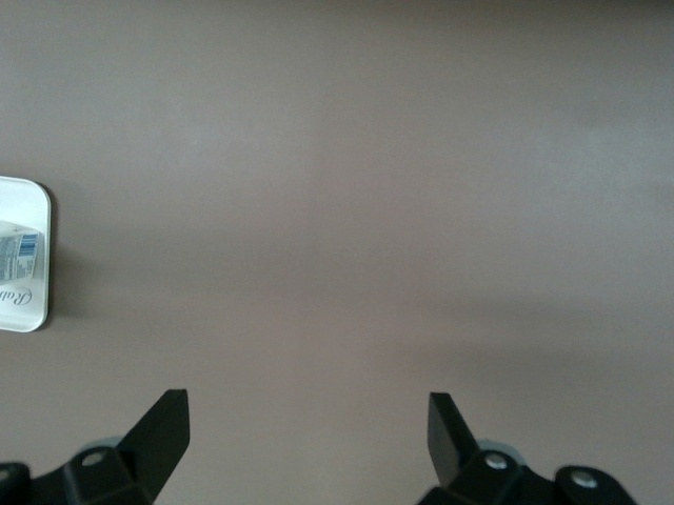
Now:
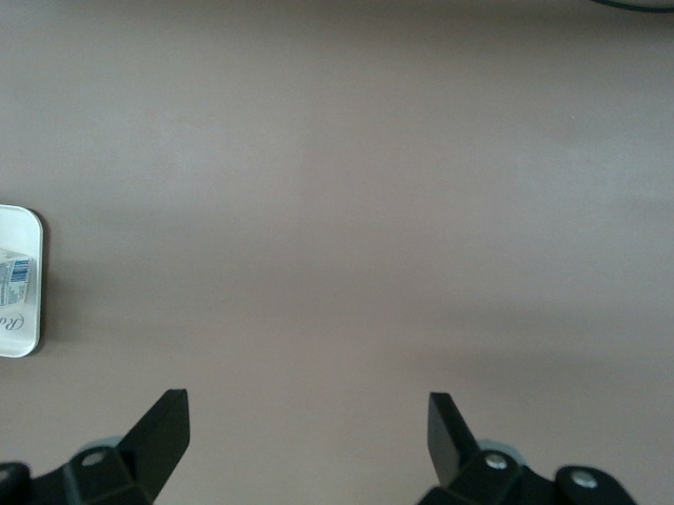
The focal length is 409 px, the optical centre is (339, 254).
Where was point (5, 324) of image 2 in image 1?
[13, 299]
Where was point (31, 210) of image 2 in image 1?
[38, 184]
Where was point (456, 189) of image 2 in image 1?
[473, 170]
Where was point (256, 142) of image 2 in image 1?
[269, 117]
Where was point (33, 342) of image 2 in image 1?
[40, 318]
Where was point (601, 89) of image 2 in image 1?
[628, 68]
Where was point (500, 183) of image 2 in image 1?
[519, 164]
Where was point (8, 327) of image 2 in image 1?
[16, 302]
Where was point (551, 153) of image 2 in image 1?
[572, 133]
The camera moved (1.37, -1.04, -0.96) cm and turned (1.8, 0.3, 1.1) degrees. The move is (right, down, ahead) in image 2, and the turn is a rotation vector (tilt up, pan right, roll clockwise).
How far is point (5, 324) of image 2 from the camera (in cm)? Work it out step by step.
Same point in image 1: (13, 299)
Lens distortion: small
Without the rotation = (13, 299) rotated by (-1.8, -0.3, -1.1) degrees = (9, 319)
Parallax in y = 319 - 324 = -5 px, too small to triangulate
Depth: about 58.5 cm
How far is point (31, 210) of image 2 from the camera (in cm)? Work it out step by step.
Same point in image 1: (38, 184)
Lens distortion: small
Without the rotation = (38, 184) rotated by (-1.8, -0.3, -1.1) degrees = (35, 203)
Parallax in y = 203 - 210 = -7 px, too small to triangulate
Depth: about 57.5 cm
